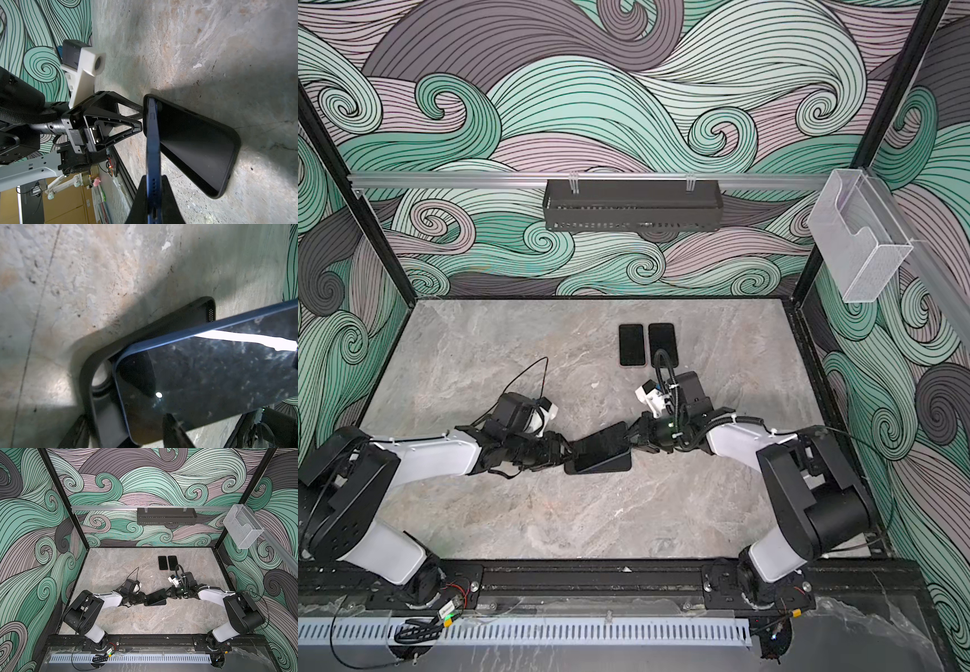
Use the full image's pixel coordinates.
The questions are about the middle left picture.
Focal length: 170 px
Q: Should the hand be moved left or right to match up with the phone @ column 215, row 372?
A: right
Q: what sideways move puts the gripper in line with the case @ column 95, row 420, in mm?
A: left by 15
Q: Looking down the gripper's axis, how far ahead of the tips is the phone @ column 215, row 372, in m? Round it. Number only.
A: 0.02
